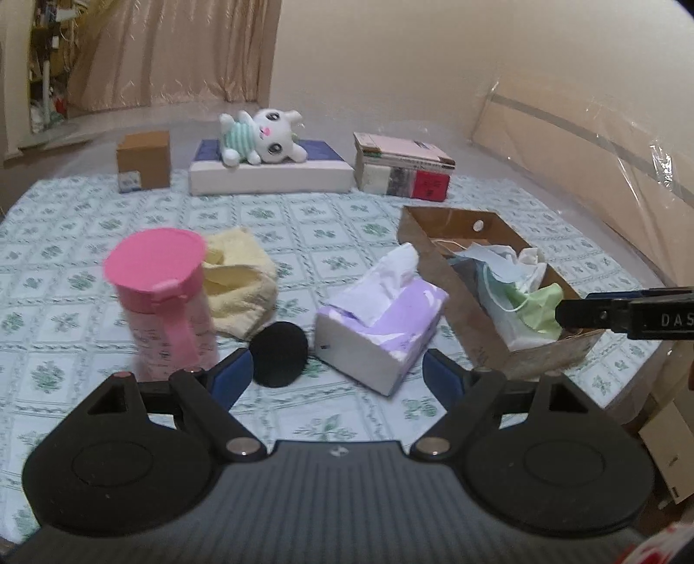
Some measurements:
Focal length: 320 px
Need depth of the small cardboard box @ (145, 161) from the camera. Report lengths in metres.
0.587

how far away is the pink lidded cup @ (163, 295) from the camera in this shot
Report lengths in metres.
0.209

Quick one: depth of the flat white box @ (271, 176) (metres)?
0.653

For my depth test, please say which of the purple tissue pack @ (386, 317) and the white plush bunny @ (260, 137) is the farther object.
white plush bunny

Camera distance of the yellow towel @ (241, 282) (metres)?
0.368

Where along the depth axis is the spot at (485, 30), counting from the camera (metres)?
1.325

